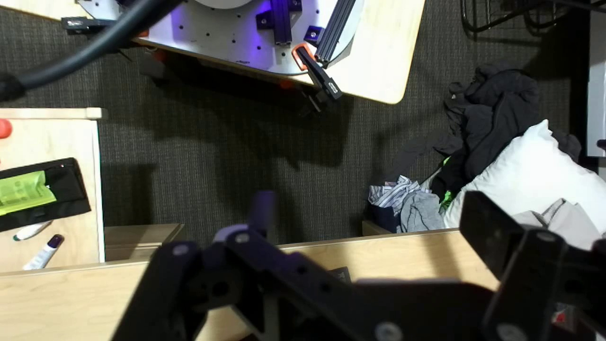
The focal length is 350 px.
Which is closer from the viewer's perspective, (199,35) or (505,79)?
(199,35)

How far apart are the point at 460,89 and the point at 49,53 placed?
1603 millimetres

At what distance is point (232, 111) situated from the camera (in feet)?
4.454

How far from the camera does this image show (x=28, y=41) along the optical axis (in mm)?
1205

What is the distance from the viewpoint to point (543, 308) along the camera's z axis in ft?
0.258

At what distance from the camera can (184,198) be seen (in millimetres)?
1352

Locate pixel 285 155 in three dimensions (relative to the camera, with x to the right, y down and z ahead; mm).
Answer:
(-80, -64, 1411)

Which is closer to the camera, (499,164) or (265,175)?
(499,164)

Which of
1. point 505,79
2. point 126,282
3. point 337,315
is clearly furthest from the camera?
point 505,79

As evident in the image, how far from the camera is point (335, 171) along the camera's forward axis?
4.774 ft

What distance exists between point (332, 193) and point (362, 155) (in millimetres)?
207

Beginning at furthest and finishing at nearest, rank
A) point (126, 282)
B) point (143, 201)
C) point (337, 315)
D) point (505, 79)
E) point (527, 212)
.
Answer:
point (505, 79), point (143, 201), point (527, 212), point (126, 282), point (337, 315)

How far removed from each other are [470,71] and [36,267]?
1.624m

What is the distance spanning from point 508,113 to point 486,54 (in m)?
0.339

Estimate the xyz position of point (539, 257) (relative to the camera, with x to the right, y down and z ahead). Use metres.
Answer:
(0.068, 0.025, 0.101)

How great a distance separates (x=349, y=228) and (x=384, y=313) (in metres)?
1.445

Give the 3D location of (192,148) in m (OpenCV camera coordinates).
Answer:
(-0.437, -0.091, 1.344)

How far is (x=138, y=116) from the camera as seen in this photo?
1.301 metres

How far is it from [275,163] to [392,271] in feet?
2.673

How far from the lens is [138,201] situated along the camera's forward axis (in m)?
1.321

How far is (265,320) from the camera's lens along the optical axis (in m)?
0.100

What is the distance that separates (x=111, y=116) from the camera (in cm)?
128.6

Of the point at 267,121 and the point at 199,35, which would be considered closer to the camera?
the point at 199,35
